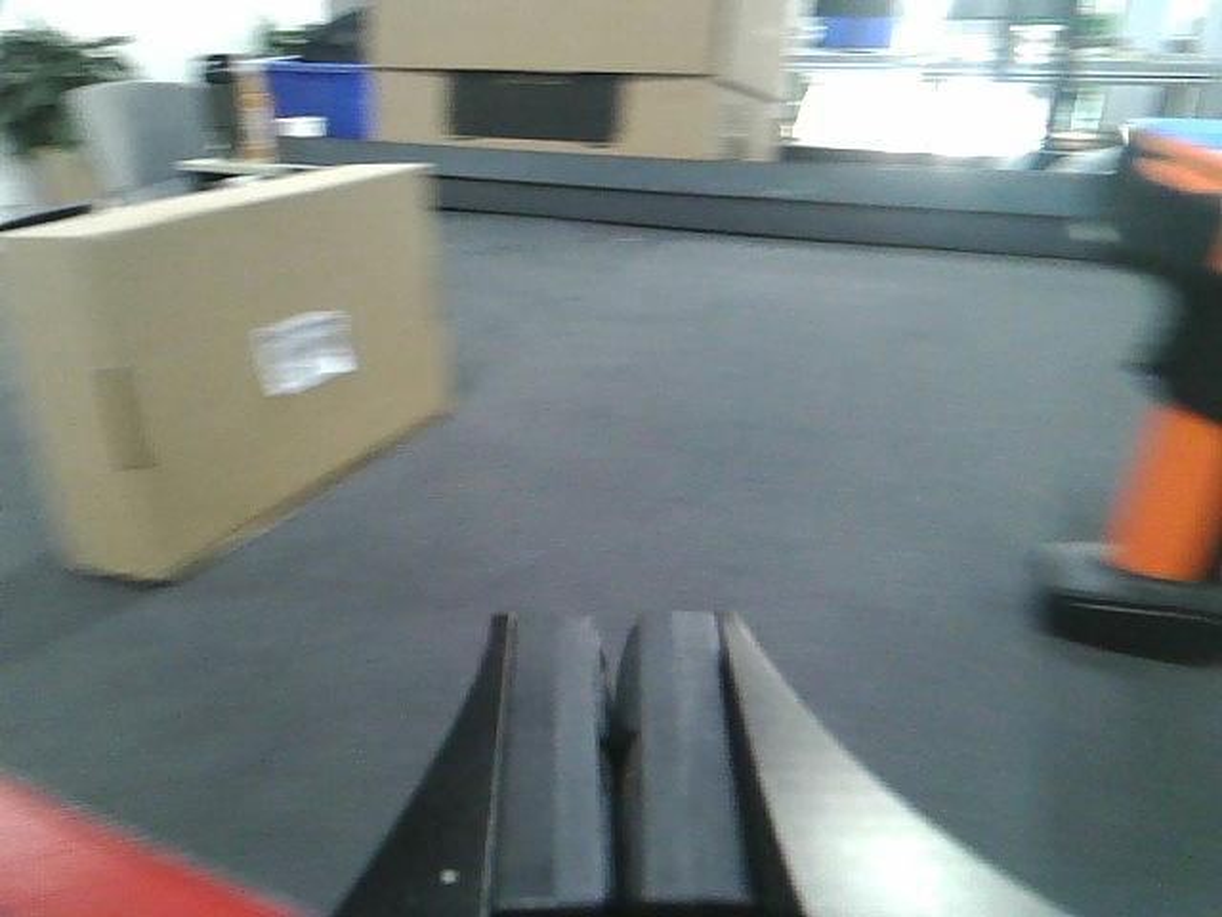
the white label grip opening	4.3 cm
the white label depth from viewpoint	52.1 cm
